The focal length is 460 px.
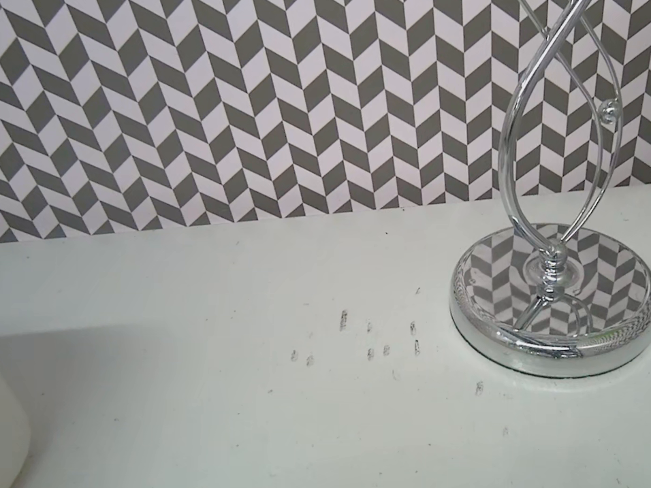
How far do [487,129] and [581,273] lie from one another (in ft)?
0.61

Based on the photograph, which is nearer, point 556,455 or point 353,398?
point 556,455

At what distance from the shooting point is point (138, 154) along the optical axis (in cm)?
49.7

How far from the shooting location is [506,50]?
394mm

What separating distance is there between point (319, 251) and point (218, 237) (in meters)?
0.10

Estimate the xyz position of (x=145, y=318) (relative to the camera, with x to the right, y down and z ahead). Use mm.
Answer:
(-130, 53, 382)

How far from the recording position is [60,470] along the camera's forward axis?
27.8cm

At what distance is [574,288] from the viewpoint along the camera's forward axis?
0.935ft

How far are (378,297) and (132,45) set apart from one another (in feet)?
0.99

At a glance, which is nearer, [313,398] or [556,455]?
[556,455]

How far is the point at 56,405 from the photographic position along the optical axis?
32.1 centimetres

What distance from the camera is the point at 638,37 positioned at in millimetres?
371

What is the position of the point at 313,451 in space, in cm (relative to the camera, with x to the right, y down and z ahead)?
(-0.4, 10.6, 25.4)

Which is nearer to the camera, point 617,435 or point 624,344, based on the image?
point 617,435

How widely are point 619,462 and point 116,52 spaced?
1.589 ft

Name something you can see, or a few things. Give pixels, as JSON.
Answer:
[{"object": "chrome wire rack", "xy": [553, 297]}]

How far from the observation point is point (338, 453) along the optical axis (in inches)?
9.83

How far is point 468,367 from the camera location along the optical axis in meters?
0.28
